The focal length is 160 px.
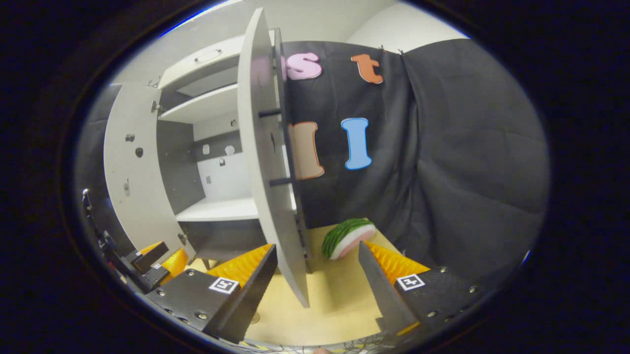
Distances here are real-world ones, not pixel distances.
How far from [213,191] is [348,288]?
765mm

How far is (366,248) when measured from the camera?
0.129 meters

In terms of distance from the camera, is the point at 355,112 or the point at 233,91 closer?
the point at 233,91

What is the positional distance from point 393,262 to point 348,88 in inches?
34.05

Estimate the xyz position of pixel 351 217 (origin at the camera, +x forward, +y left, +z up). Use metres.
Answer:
(0.862, -0.206, -0.236)

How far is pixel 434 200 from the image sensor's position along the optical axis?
718 mm

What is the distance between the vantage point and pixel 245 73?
0.128 meters

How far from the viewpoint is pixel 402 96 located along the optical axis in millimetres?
691

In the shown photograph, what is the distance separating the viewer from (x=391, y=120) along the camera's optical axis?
742 mm

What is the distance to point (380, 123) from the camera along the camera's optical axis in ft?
2.469

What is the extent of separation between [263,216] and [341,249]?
511 millimetres

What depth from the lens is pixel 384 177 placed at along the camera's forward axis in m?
0.816

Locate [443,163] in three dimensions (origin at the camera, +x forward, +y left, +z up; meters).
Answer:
(0.658, -0.722, 0.111)

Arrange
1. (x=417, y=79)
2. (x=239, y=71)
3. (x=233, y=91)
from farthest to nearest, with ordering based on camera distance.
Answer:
(x=417, y=79)
(x=233, y=91)
(x=239, y=71)

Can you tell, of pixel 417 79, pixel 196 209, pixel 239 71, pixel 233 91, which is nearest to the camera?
pixel 239 71

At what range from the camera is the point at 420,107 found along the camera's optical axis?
68.8 cm

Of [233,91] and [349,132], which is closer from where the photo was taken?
[233,91]

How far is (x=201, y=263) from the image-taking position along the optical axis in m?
0.528

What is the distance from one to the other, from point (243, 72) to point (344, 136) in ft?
2.207

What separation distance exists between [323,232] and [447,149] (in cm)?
87.6

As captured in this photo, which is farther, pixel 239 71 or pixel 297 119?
pixel 297 119

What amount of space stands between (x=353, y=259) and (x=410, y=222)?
0.620 m

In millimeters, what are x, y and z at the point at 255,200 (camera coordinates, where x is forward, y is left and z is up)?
(162, 66, -24)
